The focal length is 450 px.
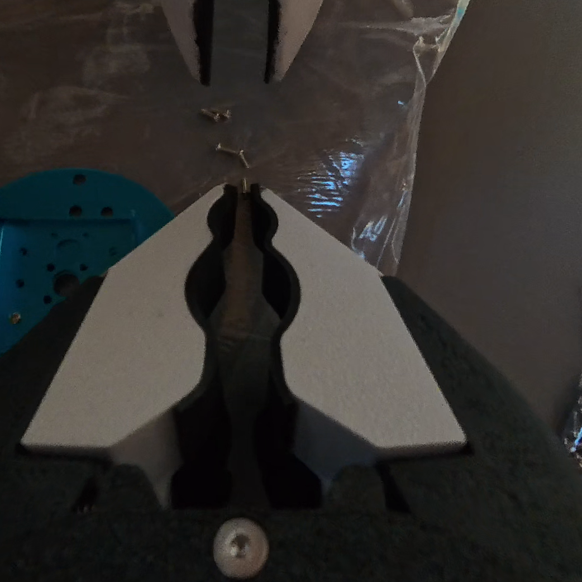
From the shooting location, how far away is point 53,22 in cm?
14.8

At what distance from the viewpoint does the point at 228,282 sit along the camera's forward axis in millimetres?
146

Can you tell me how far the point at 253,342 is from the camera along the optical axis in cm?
14.4

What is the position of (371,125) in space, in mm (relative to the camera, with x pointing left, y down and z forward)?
(-28, -61, 160)

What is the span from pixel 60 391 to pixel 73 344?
0.033ft

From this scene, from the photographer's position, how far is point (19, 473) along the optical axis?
0.200ft

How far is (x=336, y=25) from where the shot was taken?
0.16 meters

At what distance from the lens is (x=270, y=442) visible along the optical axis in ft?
0.46

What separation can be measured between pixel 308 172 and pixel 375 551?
12.2 cm

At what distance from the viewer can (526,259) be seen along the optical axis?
0.16 metres

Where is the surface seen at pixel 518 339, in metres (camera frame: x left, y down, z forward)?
(-0.073, 0.014, 0.158)

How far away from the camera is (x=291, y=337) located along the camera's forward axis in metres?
0.08

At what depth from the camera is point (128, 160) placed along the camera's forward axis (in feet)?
0.48

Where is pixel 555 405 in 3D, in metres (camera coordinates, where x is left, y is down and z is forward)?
(-0.082, 0.034, 0.156)
